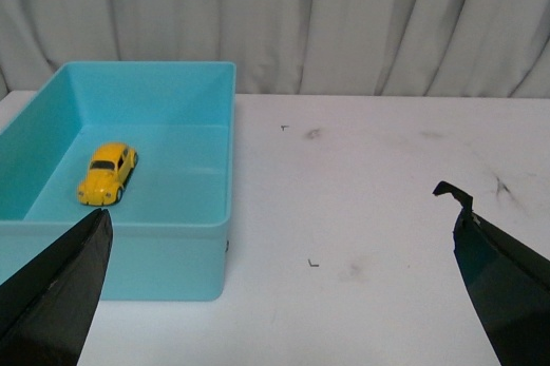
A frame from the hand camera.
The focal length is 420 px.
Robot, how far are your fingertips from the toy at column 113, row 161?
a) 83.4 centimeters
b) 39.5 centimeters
b) 39.5 centimeters
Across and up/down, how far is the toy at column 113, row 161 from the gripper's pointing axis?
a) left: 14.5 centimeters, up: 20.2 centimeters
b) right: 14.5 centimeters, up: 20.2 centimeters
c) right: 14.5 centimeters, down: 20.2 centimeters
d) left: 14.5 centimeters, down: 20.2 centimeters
d) left: 14.5 centimeters, down: 20.2 centimeters
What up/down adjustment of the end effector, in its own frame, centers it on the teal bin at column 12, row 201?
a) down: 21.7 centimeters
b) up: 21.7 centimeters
a) down: 21.7 centimeters
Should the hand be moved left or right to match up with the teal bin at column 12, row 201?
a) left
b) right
a) left
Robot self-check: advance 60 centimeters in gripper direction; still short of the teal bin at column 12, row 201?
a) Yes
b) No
b) No
